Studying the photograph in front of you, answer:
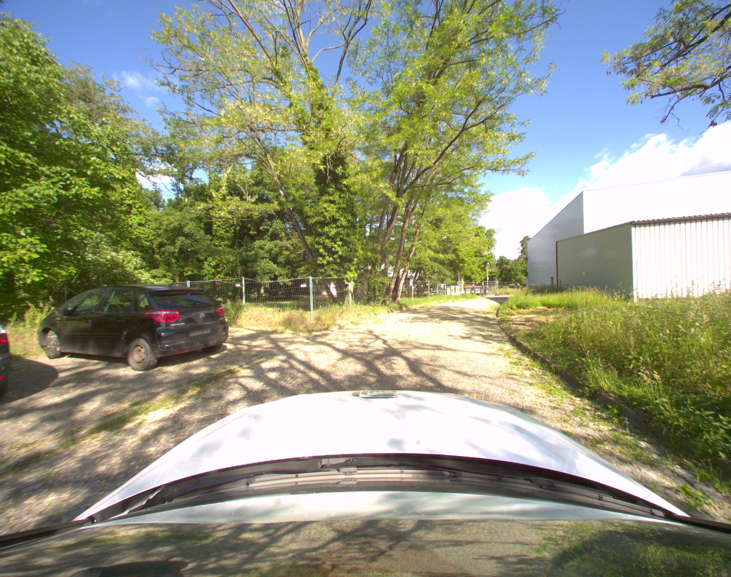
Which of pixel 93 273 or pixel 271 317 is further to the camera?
pixel 93 273

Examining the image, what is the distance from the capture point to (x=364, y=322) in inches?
505

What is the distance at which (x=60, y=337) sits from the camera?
238 inches

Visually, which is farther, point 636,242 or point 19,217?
point 636,242

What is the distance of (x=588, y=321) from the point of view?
552 cm

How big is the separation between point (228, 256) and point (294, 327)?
22.1m

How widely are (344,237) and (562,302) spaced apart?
477 inches

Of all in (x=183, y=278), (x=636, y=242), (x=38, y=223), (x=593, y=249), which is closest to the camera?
(x=38, y=223)

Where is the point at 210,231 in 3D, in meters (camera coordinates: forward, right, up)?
(33.74, -19.80, 6.76)

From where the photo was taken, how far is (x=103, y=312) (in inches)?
223

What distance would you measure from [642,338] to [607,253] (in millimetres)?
16764

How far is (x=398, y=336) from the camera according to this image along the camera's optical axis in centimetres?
852

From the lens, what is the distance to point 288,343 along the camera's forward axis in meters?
8.01

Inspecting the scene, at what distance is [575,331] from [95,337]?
10123 mm

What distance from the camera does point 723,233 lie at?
12.6 meters

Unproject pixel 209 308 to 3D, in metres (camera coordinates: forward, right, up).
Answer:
(6.17, -3.63, -0.48)

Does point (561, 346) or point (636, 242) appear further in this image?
point (636, 242)

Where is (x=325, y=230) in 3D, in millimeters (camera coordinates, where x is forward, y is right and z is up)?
(12911, -2157, 2644)

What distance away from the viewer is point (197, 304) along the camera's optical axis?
5801 mm

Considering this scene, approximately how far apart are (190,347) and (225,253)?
841 inches

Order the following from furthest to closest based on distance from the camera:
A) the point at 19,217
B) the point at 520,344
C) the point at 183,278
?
the point at 183,278, the point at 19,217, the point at 520,344

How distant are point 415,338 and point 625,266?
14267 mm

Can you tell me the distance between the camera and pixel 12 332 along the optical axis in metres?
3.68
